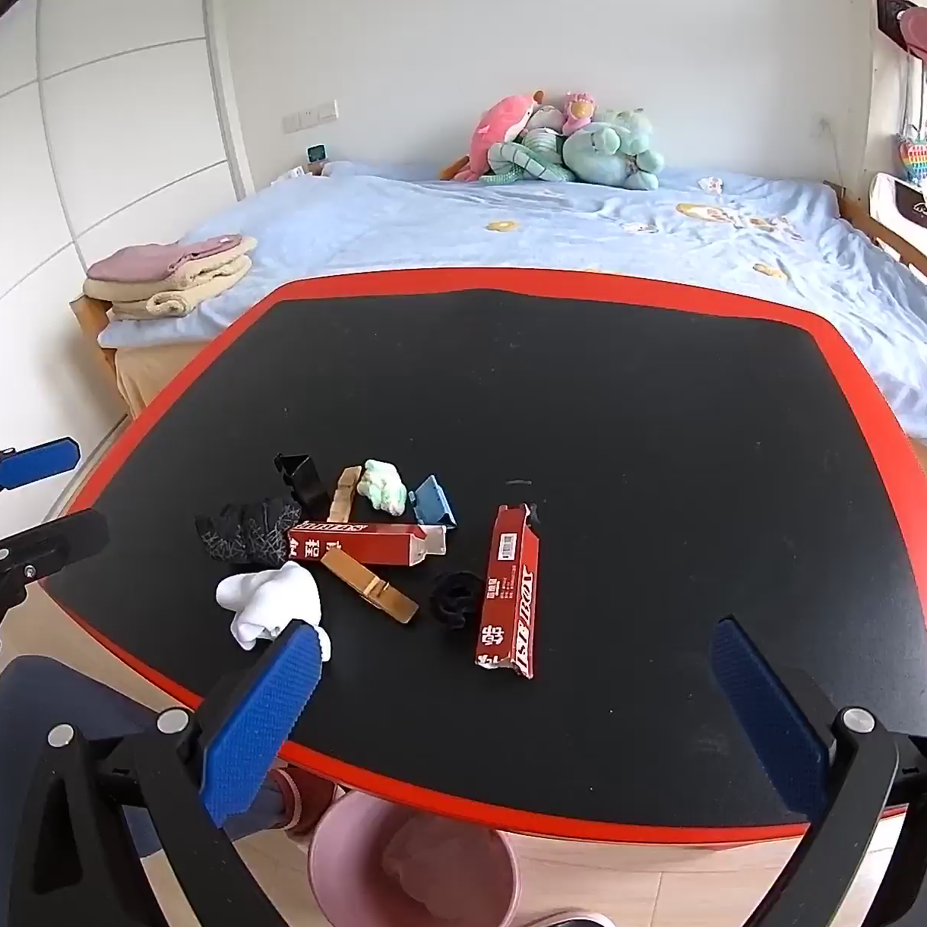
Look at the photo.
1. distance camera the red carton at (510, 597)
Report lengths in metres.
About 0.22 metres
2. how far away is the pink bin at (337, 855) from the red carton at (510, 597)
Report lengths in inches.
About 16 inches
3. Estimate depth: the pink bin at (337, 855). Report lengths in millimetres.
About 361 millimetres
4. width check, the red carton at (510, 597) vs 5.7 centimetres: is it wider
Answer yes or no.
No
